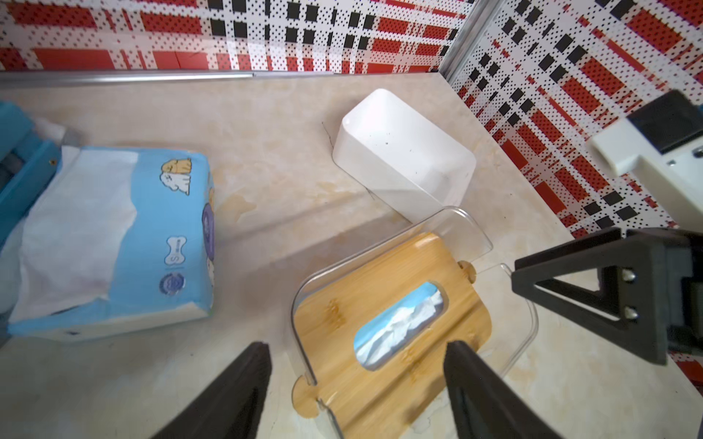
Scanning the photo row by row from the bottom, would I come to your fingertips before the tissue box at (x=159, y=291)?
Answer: Yes.
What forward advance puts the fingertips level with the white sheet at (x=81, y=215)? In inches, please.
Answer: Around 3.8 inches to go.
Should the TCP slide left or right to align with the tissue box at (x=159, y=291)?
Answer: From what I can see, left.
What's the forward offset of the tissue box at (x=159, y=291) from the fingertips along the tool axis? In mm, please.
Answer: 69 millimeters along the approach axis.
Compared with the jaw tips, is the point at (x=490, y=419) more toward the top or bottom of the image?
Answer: The point at (x=490, y=419) is closer to the bottom edge than the jaw tips.
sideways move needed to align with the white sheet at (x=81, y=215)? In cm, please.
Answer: Something like 19.7 centimeters left.
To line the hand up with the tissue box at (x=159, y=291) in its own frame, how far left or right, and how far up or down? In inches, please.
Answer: You'd move 5.4 inches left and 1.3 inches down.
